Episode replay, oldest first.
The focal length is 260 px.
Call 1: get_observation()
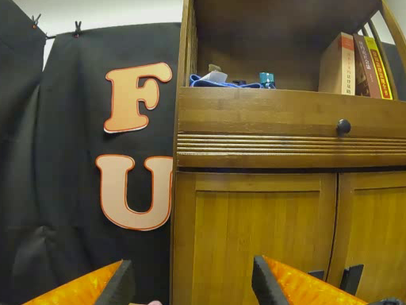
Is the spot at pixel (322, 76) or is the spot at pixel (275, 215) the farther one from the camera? The spot at pixel (322, 76) lies farther out.
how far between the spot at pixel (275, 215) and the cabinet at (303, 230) My estimate is 6.4 centimetres.
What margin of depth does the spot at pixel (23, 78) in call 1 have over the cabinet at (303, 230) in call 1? About 44.1 centimetres.
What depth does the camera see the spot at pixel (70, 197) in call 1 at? Maybe 93.9 centimetres.
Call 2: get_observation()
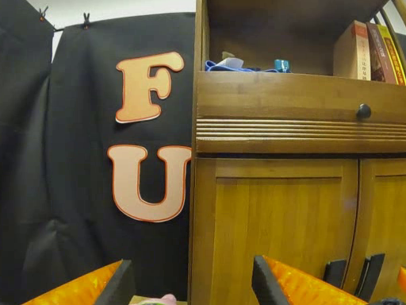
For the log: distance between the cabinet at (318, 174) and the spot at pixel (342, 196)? It's about 6.6 centimetres.
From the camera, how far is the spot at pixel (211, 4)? About 73.7 centimetres from the camera.
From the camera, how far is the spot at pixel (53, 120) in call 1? It's 94.7 centimetres away.
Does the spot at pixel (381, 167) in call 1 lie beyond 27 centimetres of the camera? yes
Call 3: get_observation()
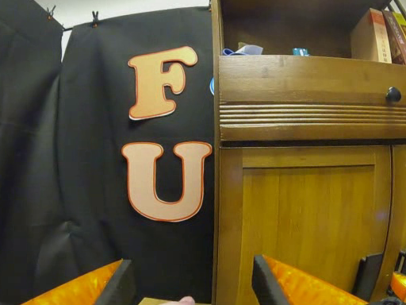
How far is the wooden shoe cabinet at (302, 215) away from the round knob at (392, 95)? Just about 26.7 centimetres.
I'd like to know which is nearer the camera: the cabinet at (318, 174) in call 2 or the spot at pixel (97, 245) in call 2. That would be the cabinet at (318, 174) in call 2.
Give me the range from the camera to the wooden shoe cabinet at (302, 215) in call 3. The depth is 34.4 centimetres.
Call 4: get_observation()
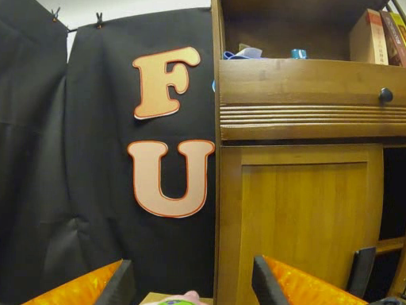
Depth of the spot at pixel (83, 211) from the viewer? Estimated at 90.6 centimetres.
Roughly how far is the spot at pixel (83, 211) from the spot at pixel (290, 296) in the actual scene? Somewhere around 97.6 centimetres.
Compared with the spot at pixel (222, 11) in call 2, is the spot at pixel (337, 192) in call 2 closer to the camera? yes
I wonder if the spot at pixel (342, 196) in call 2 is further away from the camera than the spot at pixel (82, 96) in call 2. no
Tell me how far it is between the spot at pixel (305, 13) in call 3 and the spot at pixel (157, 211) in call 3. Roughly 99.1 centimetres in a straight line.
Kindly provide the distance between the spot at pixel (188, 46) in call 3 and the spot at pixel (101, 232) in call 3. The distance is about 95.2 centimetres.
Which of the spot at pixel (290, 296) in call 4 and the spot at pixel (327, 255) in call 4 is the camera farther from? the spot at pixel (327, 255) in call 4
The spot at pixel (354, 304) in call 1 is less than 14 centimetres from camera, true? yes
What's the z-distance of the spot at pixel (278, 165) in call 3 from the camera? Roughly 35.1 centimetres from the viewpoint.
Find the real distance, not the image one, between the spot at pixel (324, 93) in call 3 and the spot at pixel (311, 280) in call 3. Somewhere around 32.8 centimetres.
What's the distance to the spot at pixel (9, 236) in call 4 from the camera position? Roughly 59.0 centimetres from the viewpoint.
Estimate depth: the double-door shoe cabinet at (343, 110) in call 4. It's roughly 36.6 centimetres from the lens.
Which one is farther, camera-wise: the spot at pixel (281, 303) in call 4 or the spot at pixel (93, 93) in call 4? The spot at pixel (93, 93) in call 4 is the farther one.
